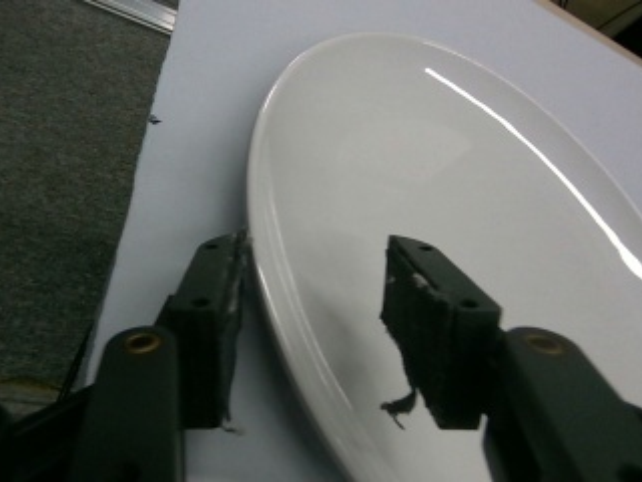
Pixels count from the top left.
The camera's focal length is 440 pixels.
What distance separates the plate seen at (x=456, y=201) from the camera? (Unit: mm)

180 mm

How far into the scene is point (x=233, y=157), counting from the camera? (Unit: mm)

131 mm

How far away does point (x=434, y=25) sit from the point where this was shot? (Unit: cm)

25.3 cm

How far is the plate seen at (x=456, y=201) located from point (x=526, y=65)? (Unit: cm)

17.2 cm

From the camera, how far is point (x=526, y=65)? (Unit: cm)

29.6 cm

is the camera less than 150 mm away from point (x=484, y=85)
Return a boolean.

False

